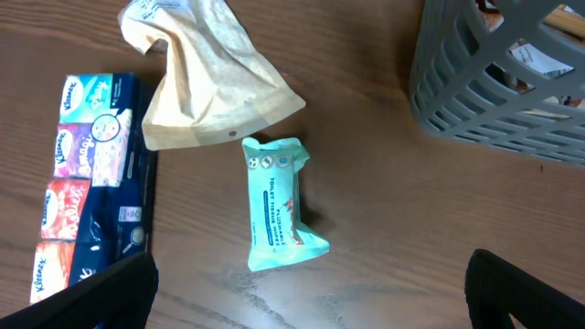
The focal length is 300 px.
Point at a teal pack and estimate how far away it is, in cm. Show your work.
Location: (277, 202)
Opposite edges: (282, 139), (288, 264)
Span in pixels = sqrt((288 - 282)^2 + (264 - 139)^2) = 125 px
Actual span: about 11.7 cm
Distance from the camera = focal length * actual span / span in pixels = 300 * 11.7 / 125 = 28.1 cm
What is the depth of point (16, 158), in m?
0.34
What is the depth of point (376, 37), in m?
0.33
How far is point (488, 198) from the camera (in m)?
0.30
